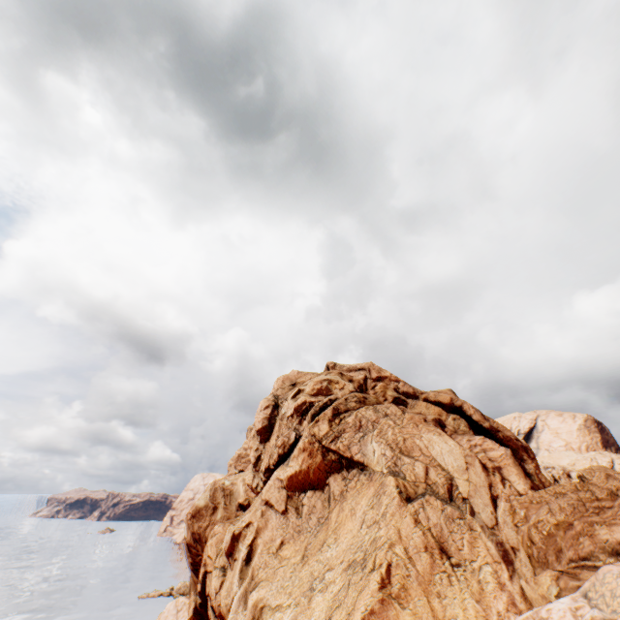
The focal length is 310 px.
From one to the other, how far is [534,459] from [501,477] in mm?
15356

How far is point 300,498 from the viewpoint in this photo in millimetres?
23484

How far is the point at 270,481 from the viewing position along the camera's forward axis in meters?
24.2

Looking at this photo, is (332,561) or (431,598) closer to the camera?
(431,598)

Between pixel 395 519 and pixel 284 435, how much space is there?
1091cm

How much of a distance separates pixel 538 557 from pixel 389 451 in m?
10.3

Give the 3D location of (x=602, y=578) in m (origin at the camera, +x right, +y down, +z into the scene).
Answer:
(13.02, 11.98, 13.82)

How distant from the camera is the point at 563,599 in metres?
13.9

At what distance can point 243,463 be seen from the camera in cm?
7819

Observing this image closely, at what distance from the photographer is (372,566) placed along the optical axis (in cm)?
1744

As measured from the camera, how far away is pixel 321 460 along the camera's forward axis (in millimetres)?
24531

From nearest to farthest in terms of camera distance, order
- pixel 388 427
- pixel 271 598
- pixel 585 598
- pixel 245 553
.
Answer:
pixel 585 598 → pixel 271 598 → pixel 245 553 → pixel 388 427

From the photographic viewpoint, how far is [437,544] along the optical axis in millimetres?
18734

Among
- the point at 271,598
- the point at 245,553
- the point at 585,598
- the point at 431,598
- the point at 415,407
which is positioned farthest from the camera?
the point at 415,407

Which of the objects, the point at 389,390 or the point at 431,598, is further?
the point at 389,390

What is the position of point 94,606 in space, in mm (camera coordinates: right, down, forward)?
(-48237, 66448, 69375)

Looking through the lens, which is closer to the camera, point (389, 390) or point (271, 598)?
point (271, 598)

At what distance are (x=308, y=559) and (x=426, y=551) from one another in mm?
7257

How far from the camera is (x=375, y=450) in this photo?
24719 mm

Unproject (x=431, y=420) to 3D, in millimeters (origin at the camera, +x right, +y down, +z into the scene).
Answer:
(12011, 10958, 30625)

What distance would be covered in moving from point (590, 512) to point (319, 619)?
17.4 meters

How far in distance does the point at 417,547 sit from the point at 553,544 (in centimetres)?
866

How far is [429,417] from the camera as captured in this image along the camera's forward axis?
1240 inches
